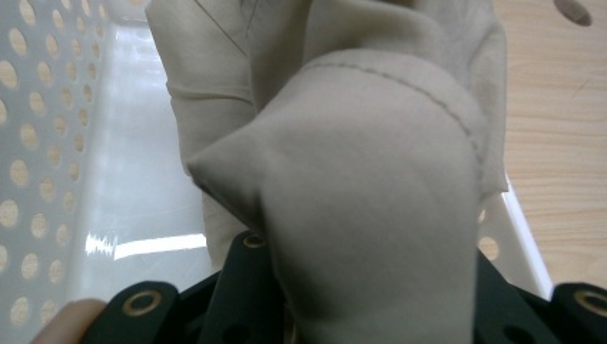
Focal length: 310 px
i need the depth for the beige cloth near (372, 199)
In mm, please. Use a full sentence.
The beige cloth near (372, 199) is at a depth of 55 mm.
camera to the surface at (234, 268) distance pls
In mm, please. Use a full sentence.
The surface at (234, 268) sits 77 mm from the camera.
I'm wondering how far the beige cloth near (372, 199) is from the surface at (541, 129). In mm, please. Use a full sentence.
The vector from the surface at (541, 129) to the beige cloth near (372, 199) has a length of 266 mm.
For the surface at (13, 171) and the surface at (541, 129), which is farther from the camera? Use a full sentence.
Ranking the surface at (13, 171) and the surface at (541, 129) by depth, the farther comes out as the surface at (541, 129).
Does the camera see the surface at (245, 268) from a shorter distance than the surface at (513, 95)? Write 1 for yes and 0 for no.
1
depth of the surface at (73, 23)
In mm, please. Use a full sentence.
From the viewpoint of this photo, the surface at (73, 23) is 141 mm away.
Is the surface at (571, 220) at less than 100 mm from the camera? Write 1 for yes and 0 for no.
0
